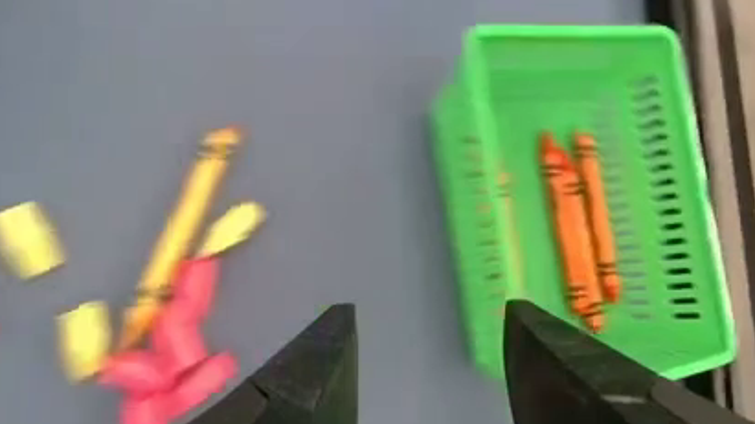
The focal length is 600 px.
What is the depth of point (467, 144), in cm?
24.7
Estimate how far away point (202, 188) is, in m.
0.233
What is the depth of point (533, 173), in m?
0.299
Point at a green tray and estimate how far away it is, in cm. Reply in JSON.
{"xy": [559, 79], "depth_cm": 28.5}
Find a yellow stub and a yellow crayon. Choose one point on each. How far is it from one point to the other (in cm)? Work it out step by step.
Yellow stub: pixel (19, 228), depth: about 20.8 cm
Yellow crayon: pixel (223, 138), depth: about 23.9 cm
Gap in the image plane: about 7.3 cm
Depth gap = 23.9 - 20.8 = 3.1 cm
Total distance = sqrt(gap in the image plane^2 + depth gap^2) = sqrt(7.3^2 + 3.1^2) = 7.9 cm
